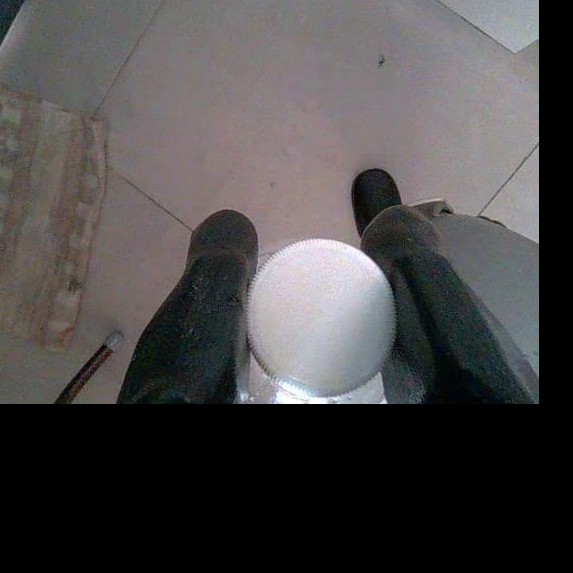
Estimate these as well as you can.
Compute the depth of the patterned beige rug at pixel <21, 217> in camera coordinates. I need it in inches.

28.6 inches

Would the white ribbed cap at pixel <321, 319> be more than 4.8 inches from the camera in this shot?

no

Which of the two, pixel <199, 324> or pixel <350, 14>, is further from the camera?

pixel <350, 14>

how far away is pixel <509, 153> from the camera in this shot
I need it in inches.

23.5 inches

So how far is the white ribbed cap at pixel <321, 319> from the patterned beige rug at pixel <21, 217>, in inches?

31.0 inches

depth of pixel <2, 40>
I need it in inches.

27.4 inches

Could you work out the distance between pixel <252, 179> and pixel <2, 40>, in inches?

18.4 inches

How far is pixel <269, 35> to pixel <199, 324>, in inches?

24.9 inches

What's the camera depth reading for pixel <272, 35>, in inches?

25.0 inches

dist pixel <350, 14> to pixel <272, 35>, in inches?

4.7 inches

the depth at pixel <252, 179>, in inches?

25.9 inches

